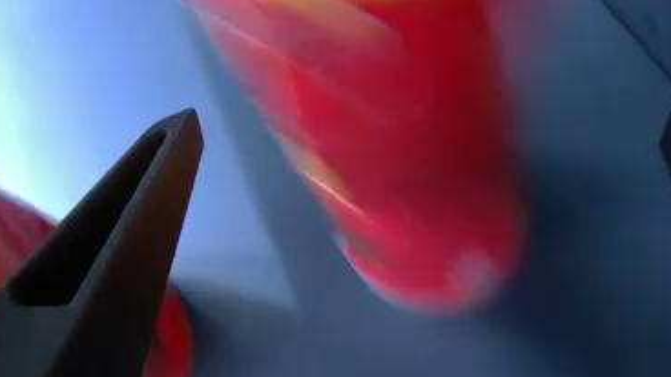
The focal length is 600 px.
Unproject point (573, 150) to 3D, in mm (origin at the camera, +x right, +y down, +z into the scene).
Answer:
(93, -15, 226)

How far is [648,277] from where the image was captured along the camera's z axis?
0.20 meters

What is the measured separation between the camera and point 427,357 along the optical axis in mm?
208

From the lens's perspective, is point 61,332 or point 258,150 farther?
point 258,150

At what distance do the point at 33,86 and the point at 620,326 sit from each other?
26.7 cm

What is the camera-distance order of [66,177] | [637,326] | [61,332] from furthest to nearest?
[66,177] > [637,326] > [61,332]

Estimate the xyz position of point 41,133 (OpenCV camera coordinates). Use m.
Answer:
(-0.128, -0.024, 0.270)

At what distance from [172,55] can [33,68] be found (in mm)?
67

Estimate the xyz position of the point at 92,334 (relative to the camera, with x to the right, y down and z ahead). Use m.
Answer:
(-0.031, 0.019, 0.081)

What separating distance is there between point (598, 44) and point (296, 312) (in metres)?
0.17

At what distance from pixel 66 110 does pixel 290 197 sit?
0.11 meters

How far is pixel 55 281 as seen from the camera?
0.282ft

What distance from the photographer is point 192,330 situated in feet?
0.74

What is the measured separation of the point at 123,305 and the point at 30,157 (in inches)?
8.06

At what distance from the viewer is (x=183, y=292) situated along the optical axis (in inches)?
9.15

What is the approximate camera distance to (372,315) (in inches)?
8.54

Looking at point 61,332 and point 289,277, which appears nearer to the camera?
point 61,332

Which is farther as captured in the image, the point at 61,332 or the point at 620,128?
the point at 620,128

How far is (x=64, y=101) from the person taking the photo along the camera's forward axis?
27.5 cm

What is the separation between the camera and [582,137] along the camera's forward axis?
8.93 inches

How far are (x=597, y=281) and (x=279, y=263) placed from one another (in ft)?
0.38

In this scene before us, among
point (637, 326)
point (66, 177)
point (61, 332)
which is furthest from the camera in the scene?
point (66, 177)

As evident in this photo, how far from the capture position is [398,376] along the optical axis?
0.21 metres
